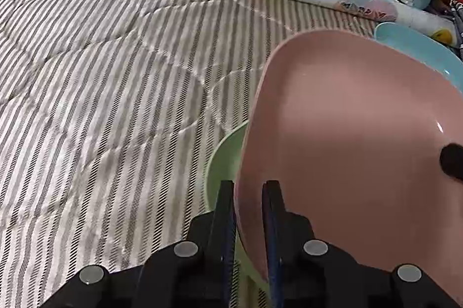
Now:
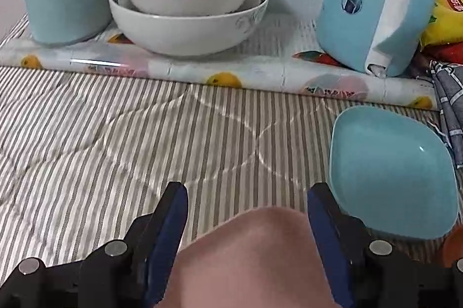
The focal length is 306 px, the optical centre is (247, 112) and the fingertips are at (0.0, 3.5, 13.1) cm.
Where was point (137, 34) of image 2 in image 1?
out of view
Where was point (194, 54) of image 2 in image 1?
out of view
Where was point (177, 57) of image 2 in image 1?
out of view
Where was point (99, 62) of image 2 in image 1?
out of view
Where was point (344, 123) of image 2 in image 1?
[381, 36]
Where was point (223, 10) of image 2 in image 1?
out of view
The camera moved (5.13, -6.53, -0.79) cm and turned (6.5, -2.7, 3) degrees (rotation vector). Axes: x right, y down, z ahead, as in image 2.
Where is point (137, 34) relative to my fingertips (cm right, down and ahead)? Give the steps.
Match in image 1: out of view, so can't triangulate
Depth by eye ≈ 29.5 cm
Right of the camera ≈ -11.4 cm
Down from the camera ≈ -8.1 cm
Offset = (right, down, depth) − fingertips = (-11.4, -8.1, 29.5) − (0.0, 3.5, 13.1) = (-11.4, -11.6, 16.4) cm
Between the fingers? no
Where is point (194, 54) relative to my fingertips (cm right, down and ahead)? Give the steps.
Match in image 1: out of view, so can't triangulate
Depth by eye ≈ 31.8 cm
Right of the camera = (x − centre x) × depth / focal length = (194 − 247) × 31.8 / 306 = -5.5 cm
Down from the camera = (y − centre y) × depth / focal length = (54 − 112) × 31.8 / 306 = -6.0 cm
Offset = (right, down, depth) − fingertips = (-5.5, -6.0, 31.8) − (0.0, 3.5, 13.1) = (-5.5, -9.5, 18.7) cm
Between the fingers? no
